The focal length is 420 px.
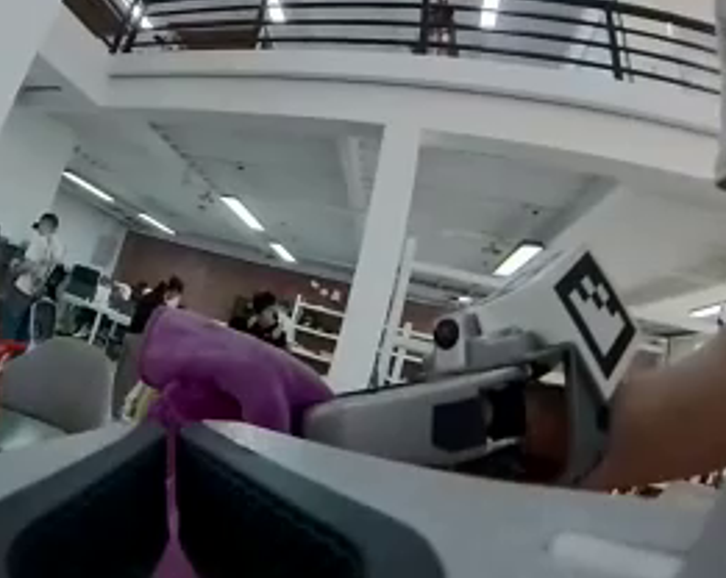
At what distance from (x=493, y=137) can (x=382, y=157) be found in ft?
2.16

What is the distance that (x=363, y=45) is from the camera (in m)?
2.88

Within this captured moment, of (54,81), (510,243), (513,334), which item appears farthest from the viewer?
(510,243)

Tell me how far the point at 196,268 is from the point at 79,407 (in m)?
3.84

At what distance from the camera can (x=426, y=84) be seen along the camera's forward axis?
2539 millimetres

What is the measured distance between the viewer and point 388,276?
244.0cm

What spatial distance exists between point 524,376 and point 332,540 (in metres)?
0.15

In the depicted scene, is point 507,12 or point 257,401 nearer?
point 257,401

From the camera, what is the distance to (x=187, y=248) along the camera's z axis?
15.012 feet

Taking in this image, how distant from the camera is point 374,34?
2.88 metres

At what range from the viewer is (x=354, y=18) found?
2.93 metres

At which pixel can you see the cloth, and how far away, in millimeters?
(223, 359), 144 millimeters

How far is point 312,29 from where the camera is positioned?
2937 millimetres

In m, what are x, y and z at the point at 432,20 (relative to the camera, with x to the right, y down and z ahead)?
(0.640, -1.882, 2.875)

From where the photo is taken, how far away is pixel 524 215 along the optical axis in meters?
4.02

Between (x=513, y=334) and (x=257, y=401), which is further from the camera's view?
(x=513, y=334)

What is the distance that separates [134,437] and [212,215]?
15.820 feet

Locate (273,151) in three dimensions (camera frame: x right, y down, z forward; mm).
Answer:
(-744, -1241, 3652)
